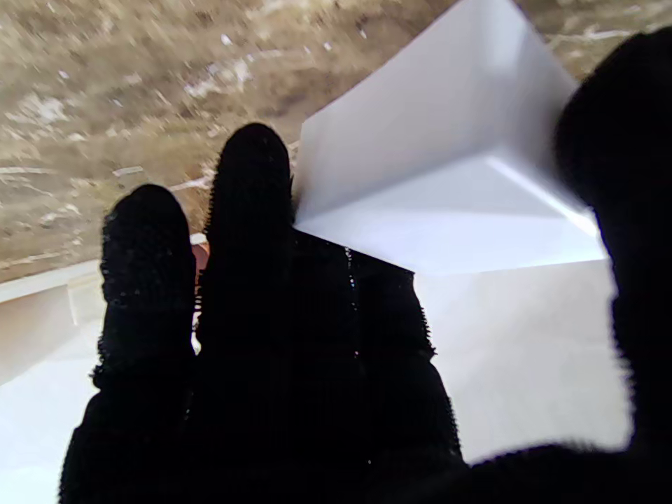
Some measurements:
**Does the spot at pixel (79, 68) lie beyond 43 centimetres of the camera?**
Nope

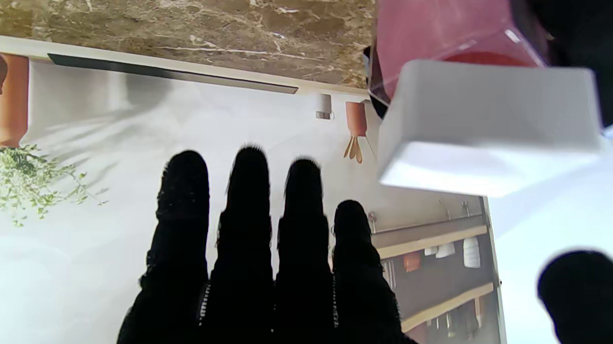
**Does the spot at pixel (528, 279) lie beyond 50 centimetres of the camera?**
Yep

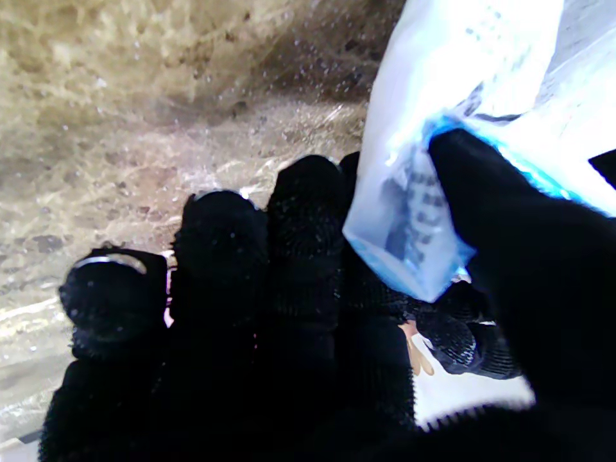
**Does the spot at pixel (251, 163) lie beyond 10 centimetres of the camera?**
Yep

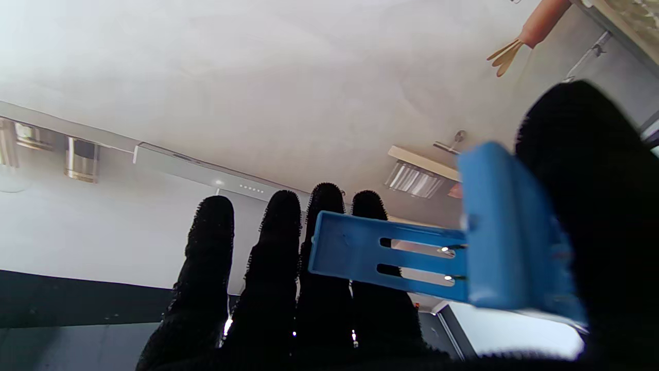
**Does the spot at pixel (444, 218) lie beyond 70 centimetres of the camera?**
Yep

